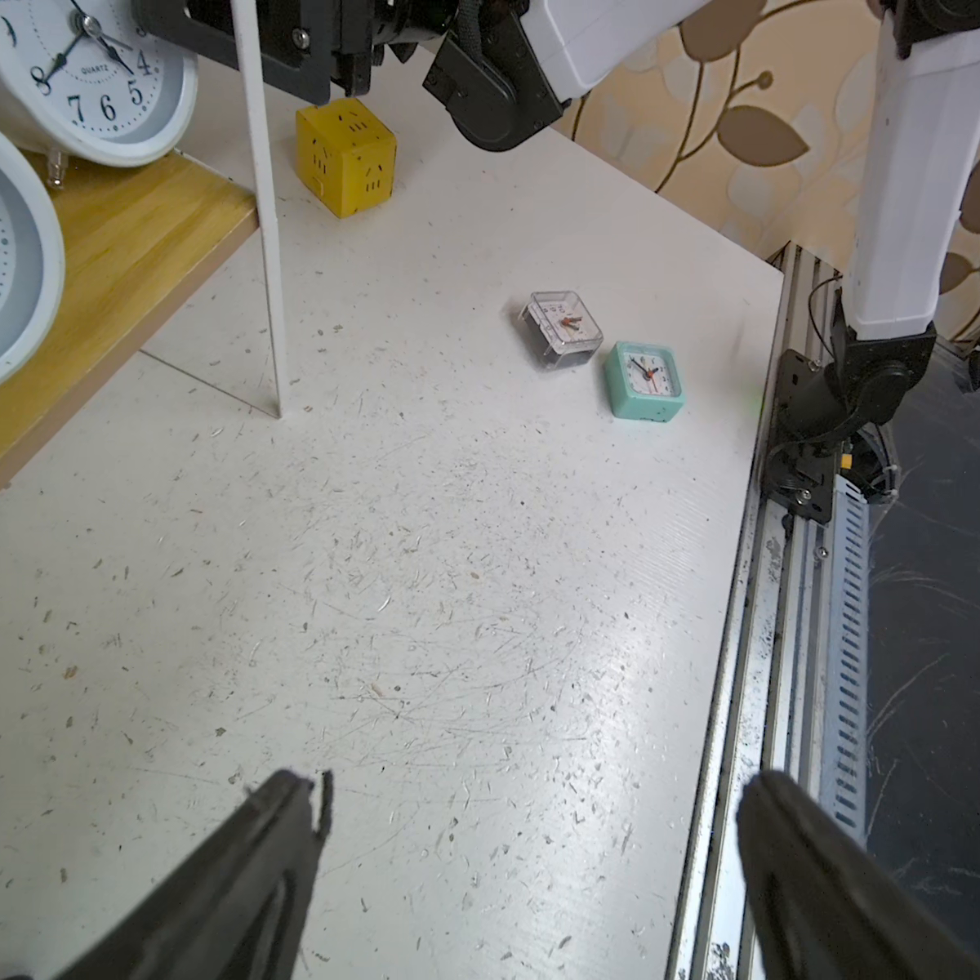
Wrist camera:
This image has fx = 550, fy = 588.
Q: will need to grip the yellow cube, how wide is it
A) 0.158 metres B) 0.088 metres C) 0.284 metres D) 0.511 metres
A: B
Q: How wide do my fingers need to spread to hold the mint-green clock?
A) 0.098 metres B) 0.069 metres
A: B
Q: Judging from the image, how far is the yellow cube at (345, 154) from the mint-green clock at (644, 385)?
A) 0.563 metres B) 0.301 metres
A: B
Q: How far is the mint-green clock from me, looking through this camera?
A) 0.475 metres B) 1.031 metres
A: A
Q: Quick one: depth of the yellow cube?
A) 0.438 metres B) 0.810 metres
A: A
